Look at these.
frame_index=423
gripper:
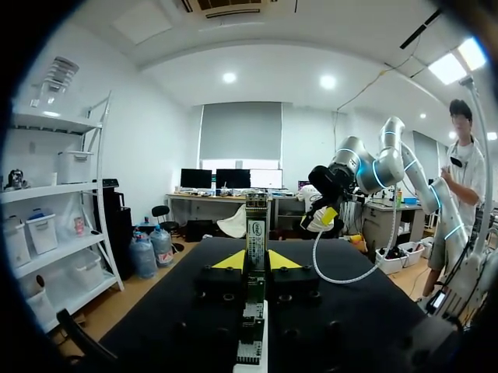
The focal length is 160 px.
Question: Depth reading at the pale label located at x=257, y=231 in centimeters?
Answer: The z-distance from the camera to the pale label located at x=257, y=231 is 11 centimetres.

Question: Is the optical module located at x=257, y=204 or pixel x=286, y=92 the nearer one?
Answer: Comparing the optical module located at x=257, y=204 and pixel x=286, y=92, the smaller distance from the camera belongs to the optical module located at x=257, y=204.

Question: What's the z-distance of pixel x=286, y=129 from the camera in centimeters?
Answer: The picture puts pixel x=286, y=129 at a depth of 294 centimetres.

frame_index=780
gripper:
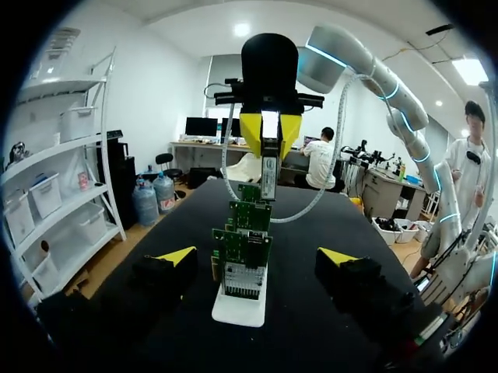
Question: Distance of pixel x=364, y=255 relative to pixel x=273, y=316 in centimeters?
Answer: Measured point to point, pixel x=273, y=316 and pixel x=364, y=255 are 29 centimetres apart.

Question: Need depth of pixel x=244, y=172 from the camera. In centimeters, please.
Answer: The camera sees pixel x=244, y=172 at a depth of 210 centimetres.

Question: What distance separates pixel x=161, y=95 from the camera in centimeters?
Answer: The camera sees pixel x=161, y=95 at a depth of 187 centimetres.

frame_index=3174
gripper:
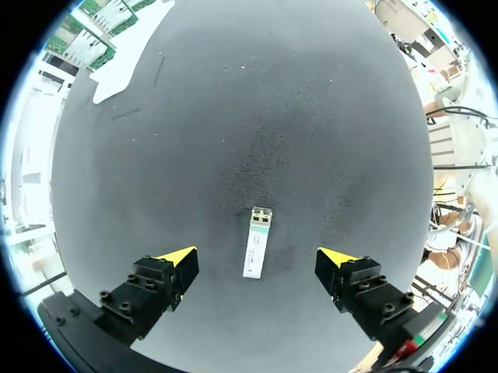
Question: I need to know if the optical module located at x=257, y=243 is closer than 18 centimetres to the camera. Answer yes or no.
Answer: Yes

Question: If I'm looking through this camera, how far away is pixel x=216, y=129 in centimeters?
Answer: From the lens, pixel x=216, y=129 is about 11 centimetres away.

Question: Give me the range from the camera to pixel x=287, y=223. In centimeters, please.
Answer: Measured from the camera, pixel x=287, y=223 is 11 centimetres away.

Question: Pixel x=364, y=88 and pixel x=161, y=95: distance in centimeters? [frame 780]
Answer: Pixel x=364, y=88 and pixel x=161, y=95 sit about 366 centimetres from each other.

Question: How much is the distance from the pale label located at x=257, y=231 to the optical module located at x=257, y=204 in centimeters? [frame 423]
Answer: The actual distance between the pale label located at x=257, y=231 and the optical module located at x=257, y=204 is close to 2 centimetres.

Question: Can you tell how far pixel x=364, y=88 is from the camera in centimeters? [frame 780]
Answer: The depth at pixel x=364, y=88 is 225 centimetres.

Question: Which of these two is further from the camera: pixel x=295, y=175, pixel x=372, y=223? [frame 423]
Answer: Of pixel x=295, y=175 and pixel x=372, y=223, the more distant from the viewpoint is pixel x=295, y=175.

